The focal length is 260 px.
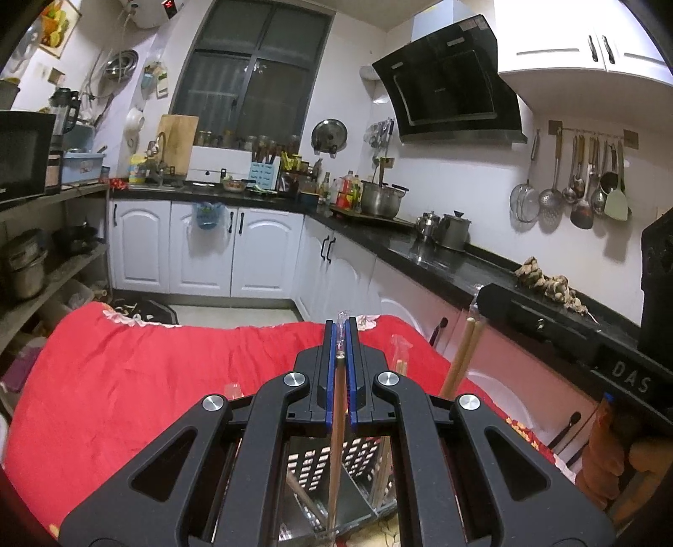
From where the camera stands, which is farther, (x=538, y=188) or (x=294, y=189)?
(x=294, y=189)

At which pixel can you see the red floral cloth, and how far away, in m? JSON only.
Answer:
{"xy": [147, 378], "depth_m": 0.285}

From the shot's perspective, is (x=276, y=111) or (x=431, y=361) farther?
(x=276, y=111)

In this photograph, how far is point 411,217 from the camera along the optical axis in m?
1.510

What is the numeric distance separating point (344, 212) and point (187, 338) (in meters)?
0.961

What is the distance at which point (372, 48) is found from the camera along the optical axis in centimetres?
176.0

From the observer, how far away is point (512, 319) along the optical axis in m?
0.105

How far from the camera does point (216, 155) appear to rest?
168.7 centimetres

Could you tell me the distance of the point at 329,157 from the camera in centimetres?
200.8

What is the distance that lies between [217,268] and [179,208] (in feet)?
1.441

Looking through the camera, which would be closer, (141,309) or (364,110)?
(141,309)

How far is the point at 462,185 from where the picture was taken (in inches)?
45.45

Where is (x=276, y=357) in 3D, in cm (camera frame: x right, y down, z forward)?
(-10.4, 15.6, 42.4)

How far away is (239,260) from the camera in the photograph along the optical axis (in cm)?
150.4

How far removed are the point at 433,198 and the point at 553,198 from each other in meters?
0.711

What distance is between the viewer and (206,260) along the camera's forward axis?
1.419 meters

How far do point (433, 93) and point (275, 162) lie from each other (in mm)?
1281

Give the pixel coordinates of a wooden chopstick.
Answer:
[335,445]

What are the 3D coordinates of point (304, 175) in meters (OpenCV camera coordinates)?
(-0.244, -0.718, 1.918)
